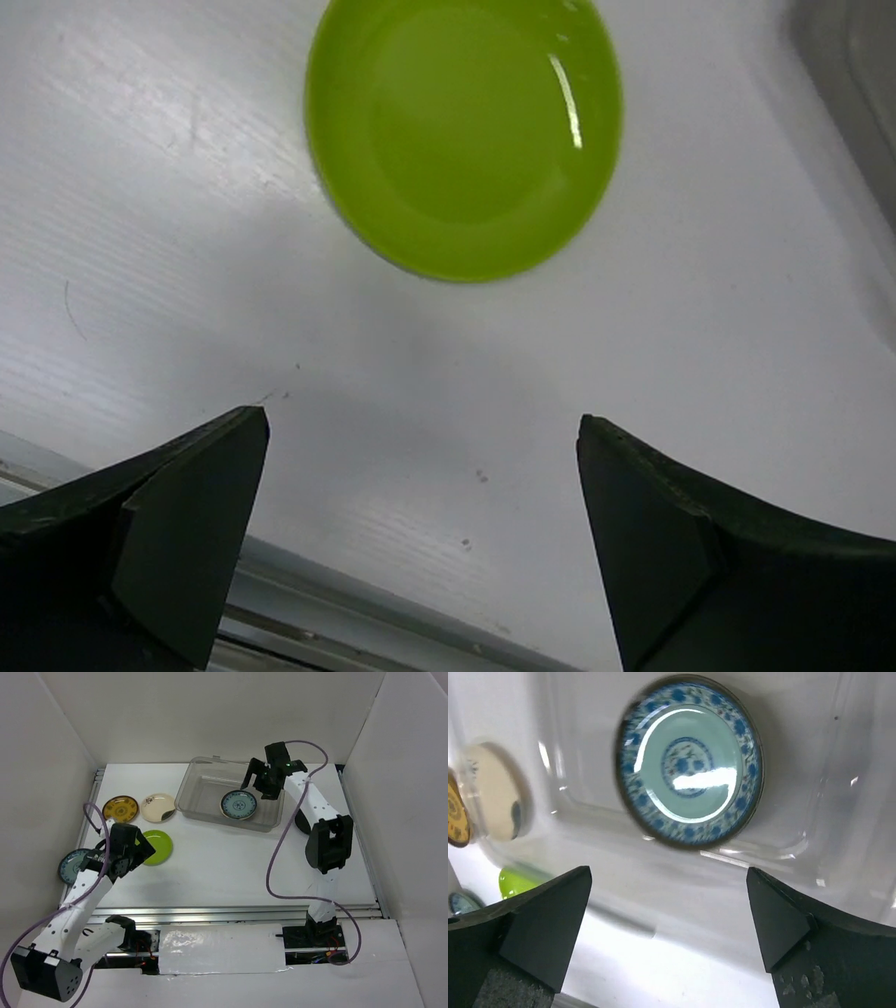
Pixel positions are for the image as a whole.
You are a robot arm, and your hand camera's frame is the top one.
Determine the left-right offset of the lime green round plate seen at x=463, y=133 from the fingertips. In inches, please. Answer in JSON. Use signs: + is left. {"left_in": -0.6}
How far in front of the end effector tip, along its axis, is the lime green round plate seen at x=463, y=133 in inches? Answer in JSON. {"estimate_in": 6.9}
